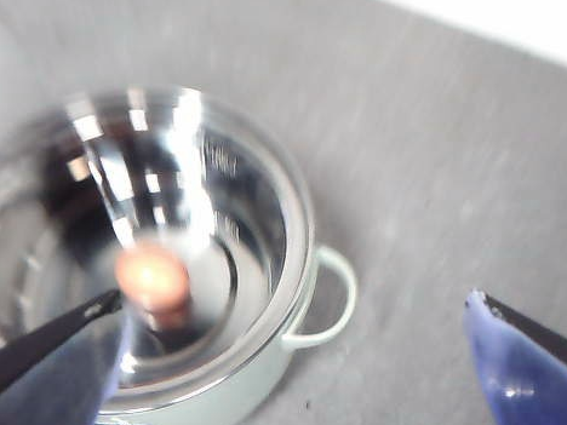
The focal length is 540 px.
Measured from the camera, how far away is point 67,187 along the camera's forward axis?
436mm

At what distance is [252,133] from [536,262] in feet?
1.027

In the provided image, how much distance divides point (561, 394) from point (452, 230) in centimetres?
46.8

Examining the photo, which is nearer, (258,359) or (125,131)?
(258,359)

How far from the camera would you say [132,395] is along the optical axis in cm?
31.6

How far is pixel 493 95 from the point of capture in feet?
2.120

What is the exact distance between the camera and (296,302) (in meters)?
0.352

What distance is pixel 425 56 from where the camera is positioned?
0.673m

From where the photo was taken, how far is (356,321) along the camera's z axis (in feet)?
1.604

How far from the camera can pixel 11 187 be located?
0.400 metres

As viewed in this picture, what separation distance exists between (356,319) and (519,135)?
302 mm

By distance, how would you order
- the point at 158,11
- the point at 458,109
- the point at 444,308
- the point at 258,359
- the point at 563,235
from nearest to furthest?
1. the point at 258,359
2. the point at 444,308
3. the point at 563,235
4. the point at 458,109
5. the point at 158,11

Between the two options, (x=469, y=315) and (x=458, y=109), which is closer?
(x=469, y=315)

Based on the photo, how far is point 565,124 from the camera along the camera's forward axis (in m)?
0.629

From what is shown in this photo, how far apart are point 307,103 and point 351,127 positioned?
0.060 m

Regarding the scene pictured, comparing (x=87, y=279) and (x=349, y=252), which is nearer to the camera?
(x=87, y=279)

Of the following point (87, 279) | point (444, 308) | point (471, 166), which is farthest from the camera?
point (471, 166)

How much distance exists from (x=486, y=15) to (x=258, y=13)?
0.956 ft

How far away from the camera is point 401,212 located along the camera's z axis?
0.554 metres

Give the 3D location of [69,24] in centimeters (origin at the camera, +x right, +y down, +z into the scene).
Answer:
(-25.5, -22.4, 65.6)

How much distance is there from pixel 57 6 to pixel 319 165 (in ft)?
1.253

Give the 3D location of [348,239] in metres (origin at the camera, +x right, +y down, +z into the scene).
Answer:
(0.064, 0.026, 0.534)

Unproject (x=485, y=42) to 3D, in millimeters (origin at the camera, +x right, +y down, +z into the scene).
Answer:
(259, -218, 692)
